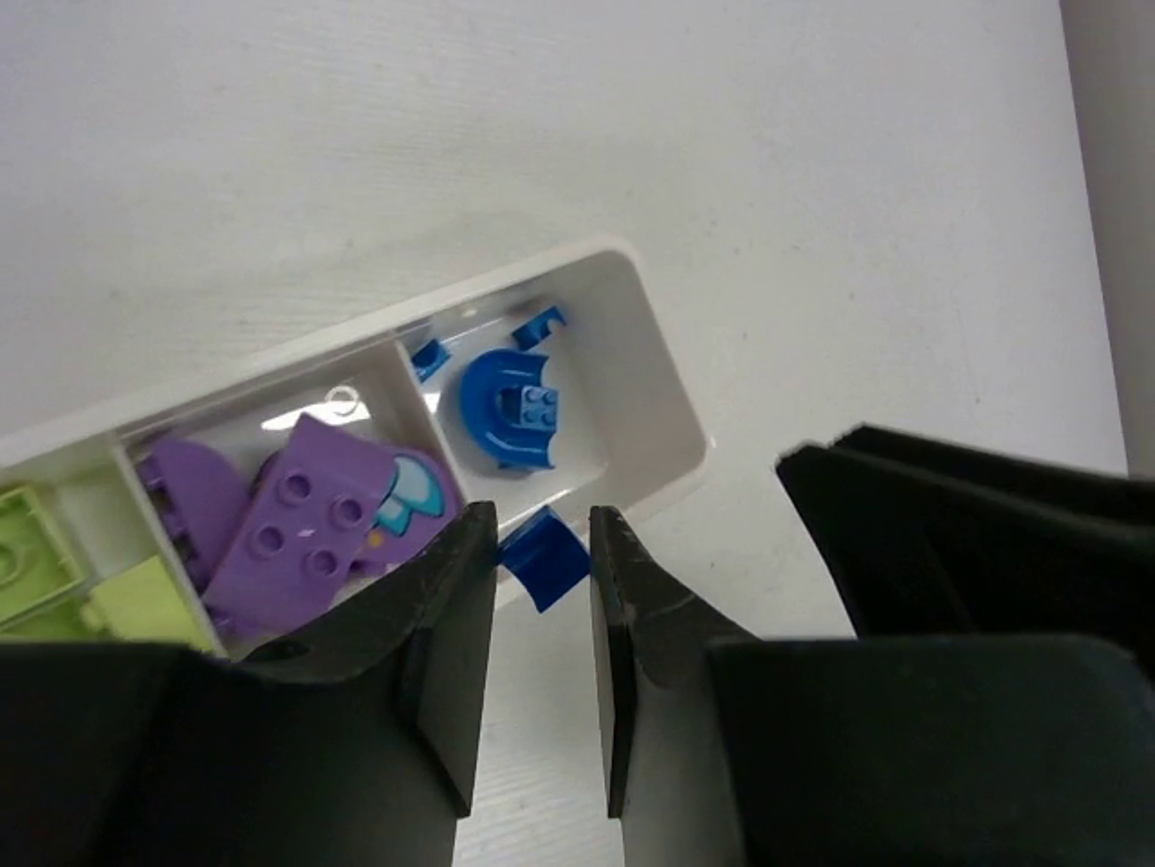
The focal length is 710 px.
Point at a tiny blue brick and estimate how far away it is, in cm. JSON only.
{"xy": [547, 559], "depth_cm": 15.6}
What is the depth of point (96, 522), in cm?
22.2
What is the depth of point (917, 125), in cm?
44.8
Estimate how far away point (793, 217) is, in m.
0.385
